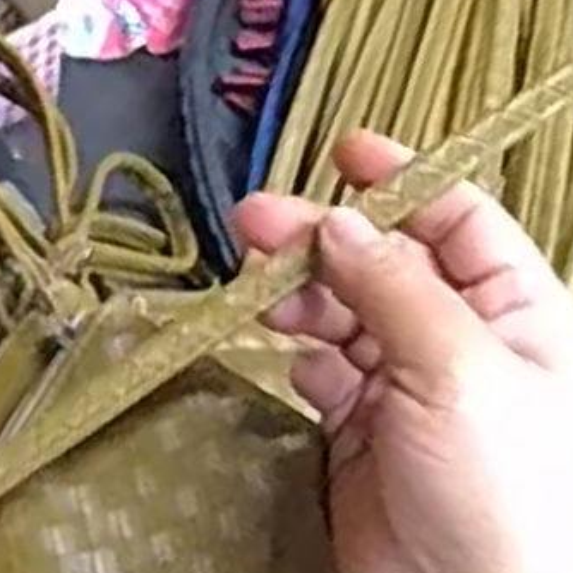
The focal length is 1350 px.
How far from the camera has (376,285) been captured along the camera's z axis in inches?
12.22

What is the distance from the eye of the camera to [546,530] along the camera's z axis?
0.975 ft

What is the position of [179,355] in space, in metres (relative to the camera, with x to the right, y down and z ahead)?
(-0.025, 0.016, 0.320)

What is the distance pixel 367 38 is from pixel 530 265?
10.31 inches

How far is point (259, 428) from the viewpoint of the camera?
35.9 centimetres

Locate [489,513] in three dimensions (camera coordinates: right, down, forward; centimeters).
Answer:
(4.1, 4.6, 29.1)

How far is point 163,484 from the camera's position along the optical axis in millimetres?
355

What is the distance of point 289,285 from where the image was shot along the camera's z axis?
32.7 centimetres

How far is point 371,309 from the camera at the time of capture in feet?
1.015

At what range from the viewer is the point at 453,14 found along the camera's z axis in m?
0.567

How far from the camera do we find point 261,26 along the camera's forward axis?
609mm

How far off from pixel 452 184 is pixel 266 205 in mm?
46

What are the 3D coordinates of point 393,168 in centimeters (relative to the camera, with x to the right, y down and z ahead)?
(2.6, -2.9, 33.7)

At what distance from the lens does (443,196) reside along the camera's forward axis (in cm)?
33.8
